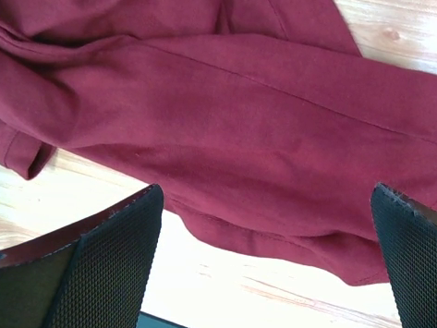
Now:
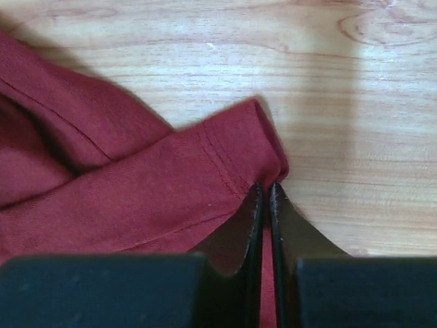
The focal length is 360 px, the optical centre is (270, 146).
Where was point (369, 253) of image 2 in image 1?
[399, 37]
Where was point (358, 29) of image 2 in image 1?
out of view
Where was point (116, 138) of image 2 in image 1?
out of view
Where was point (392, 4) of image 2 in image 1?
out of view
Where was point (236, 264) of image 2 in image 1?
on the gripper
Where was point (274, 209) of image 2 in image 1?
on the gripper
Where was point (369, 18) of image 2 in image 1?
out of view
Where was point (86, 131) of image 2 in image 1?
out of view
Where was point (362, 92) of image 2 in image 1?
out of view
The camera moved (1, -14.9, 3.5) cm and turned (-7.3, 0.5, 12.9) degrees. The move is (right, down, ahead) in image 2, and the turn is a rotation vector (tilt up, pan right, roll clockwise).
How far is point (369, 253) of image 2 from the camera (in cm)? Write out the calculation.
Same point in image 1: (399, 37)
Lens distortion: small
With the camera's turn undone = (399, 37) rotated by (7.3, -0.5, -12.9) degrees = (368, -42)
Shift in y = -42 - 253 = -295 px
Pixels from centre = -42 - 146 = -188 px
Depth = (focal length × move down - pixels from centre × move ahead) / shift = (360 × (-14.9) - (-188) × 3.5) / (-295) = (-5364 - (-658)) / (-295) = -4706 / (-295) = 16.0 cm
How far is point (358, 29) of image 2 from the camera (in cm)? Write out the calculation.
Same point in image 1: out of view, so can't triangulate
Depth by eye ≈ 11.8 cm
